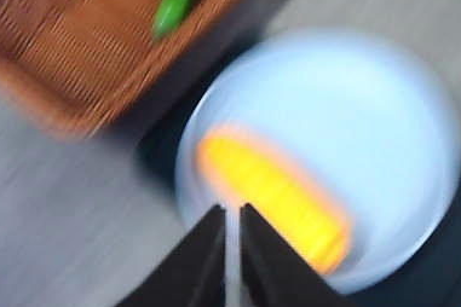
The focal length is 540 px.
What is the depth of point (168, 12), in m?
0.478
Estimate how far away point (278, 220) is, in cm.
35.9
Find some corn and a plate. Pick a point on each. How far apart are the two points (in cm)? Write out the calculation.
Corn: at (275, 198), depth ≈ 36.3 cm
Plate: at (391, 115), depth ≈ 43.4 cm
Offset in the image plane ≈ 11.1 cm
Depth offset = 43.4 − 36.3 = 7.1 cm
Distance = √(offset in the image plane² + depth offset²) = √(11.1² + 7.1²) = 13.2 cm
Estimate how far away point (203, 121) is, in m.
0.426
